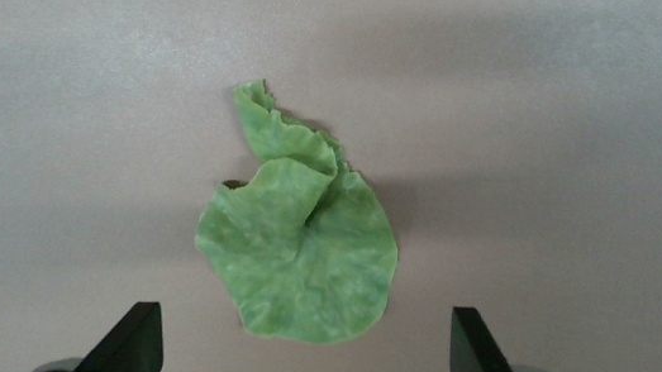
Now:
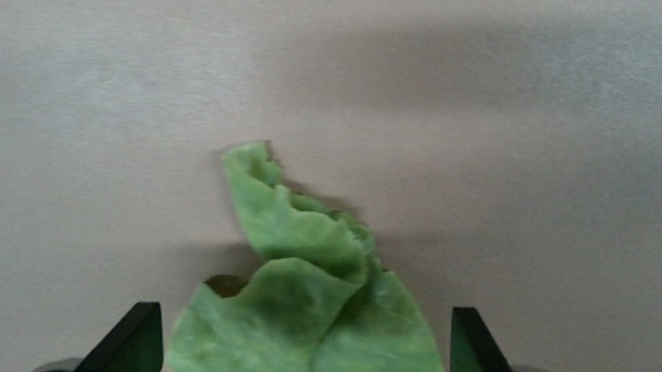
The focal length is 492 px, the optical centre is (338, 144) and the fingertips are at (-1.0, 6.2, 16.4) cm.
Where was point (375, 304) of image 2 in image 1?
[345, 195]
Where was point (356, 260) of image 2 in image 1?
[330, 161]
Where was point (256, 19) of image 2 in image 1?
out of view
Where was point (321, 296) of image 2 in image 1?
[305, 185]
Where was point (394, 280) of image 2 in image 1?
[358, 178]
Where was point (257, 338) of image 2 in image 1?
[260, 222]
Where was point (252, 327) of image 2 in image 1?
[256, 213]
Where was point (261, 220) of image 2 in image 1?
[261, 136]
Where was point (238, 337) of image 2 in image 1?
[246, 222]
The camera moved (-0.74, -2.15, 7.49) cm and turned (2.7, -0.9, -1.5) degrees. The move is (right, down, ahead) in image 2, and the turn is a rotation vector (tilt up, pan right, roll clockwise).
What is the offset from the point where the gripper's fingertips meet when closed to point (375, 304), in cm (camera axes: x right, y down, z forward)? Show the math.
In image 1: (345, 195)
Lens distortion: small
With the camera's turn undone = (345, 195) rotated by (-2.7, 0.9, 1.5) degrees = (351, 219)
Parallax in y = 219 - 304 = -85 px
Pixels from centre = 219 - 144 = 75 px
Depth = (focal length * move down - pixels from centre * move ahead) / parallax = (492 * (-2.15) - 75 * 7.49) / (-85) = (-1057.8 - 561.75) / (-85) = -1619.55 / (-85) = 19.1 cm
Right of the camera = (x - centre x) * depth / focal length = (375 - 338) * 19.1 / 492 = 1.4 cm
Down from the camera = (y - centre y) * depth / focal length = (304 - 144) * 19.1 / 492 = 6.2 cm
From the fingertips = (right, down, depth) - fingertips = (1.4, 6.2, 19.1) - (-1.0, 6.2, 16.4) = (2.4, 0.0, 2.7) cm
Between the fingers? no
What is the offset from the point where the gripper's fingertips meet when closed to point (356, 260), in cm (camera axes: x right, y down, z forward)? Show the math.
In image 1: (330, 161)
Lens distortion: small
With the camera's turn undone = (330, 161) rotated by (-2.7, 0.9, 1.5) degrees = (337, 184)
Parallax in y = 184 - 260 = -76 px
Pixels from centre = 184 - 144 = 40 px
Depth = (focal length * move down - pixels from centre * move ahead) / parallax = (492 * (-2.15) - 40 * 7.49) / (-76) = (-1057.8 - 299.6) / (-76) = -1357.4 / (-76) = 17.9 cm
Right of the camera = (x - centre x) * depth / focal length = (356 - 338) * 17.9 / 492 = 0.7 cm
Down from the camera = (y - centre y) * depth / focal length = (260 - 144) * 17.9 / 492 = 4.2 cm
From the fingertips = (right, down, depth) - fingertips = (0.7, 4.2, 17.9) - (-1.0, 6.2, 16.4) = (1.7, -2.0, 1.5) cm
Between the fingers? no
